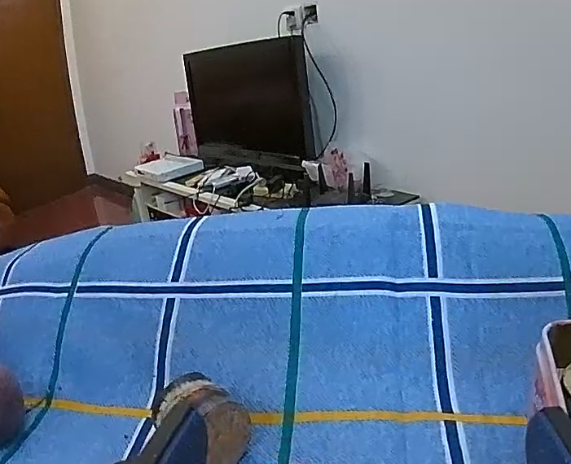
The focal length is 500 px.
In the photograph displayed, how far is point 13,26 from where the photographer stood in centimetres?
361.9

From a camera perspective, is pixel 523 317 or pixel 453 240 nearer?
pixel 523 317

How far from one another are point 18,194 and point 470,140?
3899 mm

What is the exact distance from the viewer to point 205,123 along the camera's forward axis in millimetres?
2196

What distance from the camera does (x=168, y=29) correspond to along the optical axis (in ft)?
8.364

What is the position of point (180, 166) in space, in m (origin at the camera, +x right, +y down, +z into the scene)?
(-0.483, -0.301, 2.249)

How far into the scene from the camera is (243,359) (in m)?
0.266

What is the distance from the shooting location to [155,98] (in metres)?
2.882

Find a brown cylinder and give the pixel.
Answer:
[213, 425]

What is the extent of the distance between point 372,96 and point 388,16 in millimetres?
278

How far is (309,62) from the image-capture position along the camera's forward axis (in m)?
1.754

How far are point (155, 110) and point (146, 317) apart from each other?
284.4 cm

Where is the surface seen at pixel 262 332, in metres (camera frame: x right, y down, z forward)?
(-0.013, 0.055, 0.275)

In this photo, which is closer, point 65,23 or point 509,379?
point 509,379

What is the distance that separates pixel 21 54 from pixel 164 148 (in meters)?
2.063

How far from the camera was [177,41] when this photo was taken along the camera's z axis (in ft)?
8.230

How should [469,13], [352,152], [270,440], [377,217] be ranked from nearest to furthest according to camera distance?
[270,440], [377,217], [469,13], [352,152]

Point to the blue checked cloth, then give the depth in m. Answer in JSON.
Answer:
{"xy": [359, 289], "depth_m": 0.277}

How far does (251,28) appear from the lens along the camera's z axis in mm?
1997
